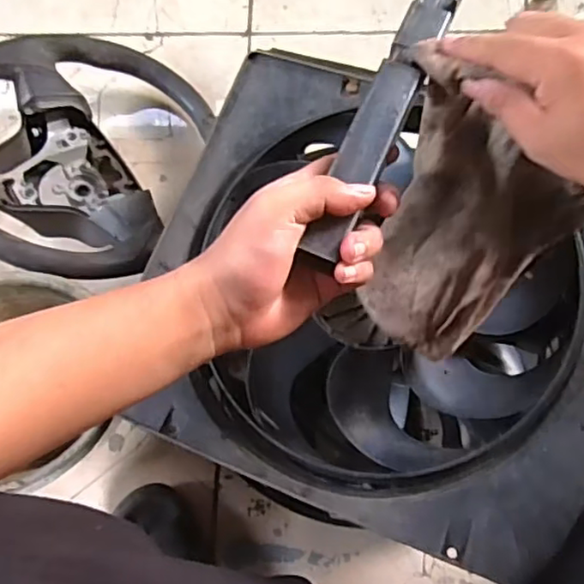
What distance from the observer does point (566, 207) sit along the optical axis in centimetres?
45.3

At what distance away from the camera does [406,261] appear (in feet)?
1.677

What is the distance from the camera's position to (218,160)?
2.180 ft

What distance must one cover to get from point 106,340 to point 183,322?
43 millimetres

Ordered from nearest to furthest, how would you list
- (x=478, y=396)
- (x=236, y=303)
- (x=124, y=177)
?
(x=236, y=303), (x=478, y=396), (x=124, y=177)

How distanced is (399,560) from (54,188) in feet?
2.086

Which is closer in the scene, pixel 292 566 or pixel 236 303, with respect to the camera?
pixel 236 303

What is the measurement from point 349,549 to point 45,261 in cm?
47.5

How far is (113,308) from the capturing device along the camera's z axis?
1.143 feet

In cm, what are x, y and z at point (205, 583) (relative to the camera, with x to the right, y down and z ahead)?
(-4.9, 16.7, 35.5)

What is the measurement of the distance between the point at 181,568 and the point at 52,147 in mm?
627

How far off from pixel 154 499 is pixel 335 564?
22.4 centimetres

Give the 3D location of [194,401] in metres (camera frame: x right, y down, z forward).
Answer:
(-0.094, 0.106, 0.595)

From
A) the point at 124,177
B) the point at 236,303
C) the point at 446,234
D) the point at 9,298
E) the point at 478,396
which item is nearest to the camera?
the point at 236,303

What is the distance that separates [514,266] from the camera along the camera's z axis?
20.09 inches

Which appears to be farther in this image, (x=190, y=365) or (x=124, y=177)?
(x=124, y=177)

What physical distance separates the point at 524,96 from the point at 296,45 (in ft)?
1.943

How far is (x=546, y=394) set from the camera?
553mm

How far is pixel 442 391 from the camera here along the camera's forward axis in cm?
57.9

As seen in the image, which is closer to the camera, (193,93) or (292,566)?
(292,566)

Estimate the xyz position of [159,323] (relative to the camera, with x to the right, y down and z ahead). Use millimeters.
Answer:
(-75, 18, 352)

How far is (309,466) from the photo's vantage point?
592mm

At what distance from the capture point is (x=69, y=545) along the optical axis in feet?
1.053
